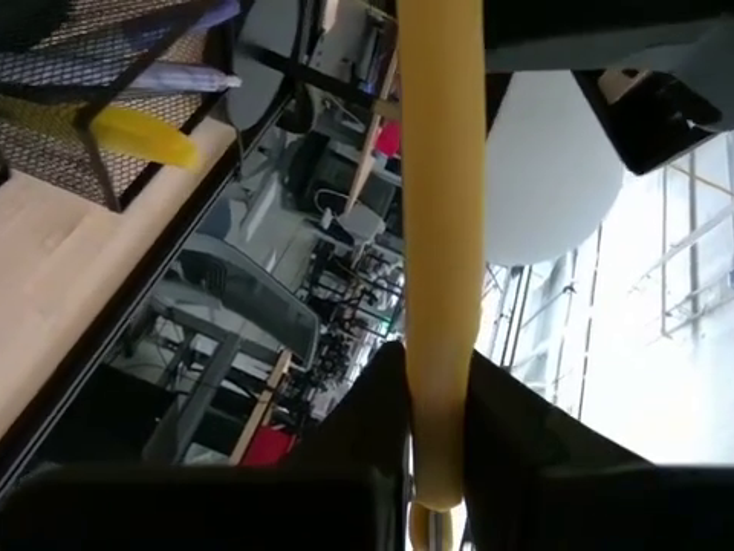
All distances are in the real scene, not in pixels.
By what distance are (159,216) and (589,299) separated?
430.6 centimetres

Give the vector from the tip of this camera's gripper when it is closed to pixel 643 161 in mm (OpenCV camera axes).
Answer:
(65, -51, 28)

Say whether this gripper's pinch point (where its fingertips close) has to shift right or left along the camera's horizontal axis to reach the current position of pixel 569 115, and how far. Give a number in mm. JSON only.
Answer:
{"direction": "right", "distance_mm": 162}

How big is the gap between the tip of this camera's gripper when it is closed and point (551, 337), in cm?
469.2

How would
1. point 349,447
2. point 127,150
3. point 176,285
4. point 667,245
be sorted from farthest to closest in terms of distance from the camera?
point 667,245 > point 176,285 > point 127,150 > point 349,447

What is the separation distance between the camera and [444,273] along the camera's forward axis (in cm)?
7.0

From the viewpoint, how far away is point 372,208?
364.6cm

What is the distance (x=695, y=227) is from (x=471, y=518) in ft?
13.406

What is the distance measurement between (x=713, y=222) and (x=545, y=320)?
1.688 metres

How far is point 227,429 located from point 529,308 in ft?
9.686

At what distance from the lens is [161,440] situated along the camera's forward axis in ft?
6.309

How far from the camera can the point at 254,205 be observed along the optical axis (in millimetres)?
1539

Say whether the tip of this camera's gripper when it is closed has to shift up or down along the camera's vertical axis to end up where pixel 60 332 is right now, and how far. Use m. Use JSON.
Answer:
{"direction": "down", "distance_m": 0.027}

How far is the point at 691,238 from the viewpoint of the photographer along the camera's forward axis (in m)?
3.376

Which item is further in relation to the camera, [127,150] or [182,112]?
[182,112]

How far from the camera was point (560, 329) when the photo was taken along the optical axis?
434.8cm

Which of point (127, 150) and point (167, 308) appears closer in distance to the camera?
point (127, 150)

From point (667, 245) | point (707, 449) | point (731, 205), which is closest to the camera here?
point (707, 449)

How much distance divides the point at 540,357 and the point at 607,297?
2.632 ft

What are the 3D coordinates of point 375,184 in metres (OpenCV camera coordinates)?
(0.064, -0.672, 3.655)

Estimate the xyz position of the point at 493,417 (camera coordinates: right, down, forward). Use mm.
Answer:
(18, 20, 70)

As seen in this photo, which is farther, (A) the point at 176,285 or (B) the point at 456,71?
(A) the point at 176,285

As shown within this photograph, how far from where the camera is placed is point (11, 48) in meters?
0.203

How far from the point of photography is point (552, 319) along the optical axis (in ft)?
14.906

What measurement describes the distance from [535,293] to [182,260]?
3.912 metres

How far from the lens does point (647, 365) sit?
333.3 cm

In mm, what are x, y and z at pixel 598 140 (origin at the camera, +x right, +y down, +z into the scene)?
(204, -119, 428)
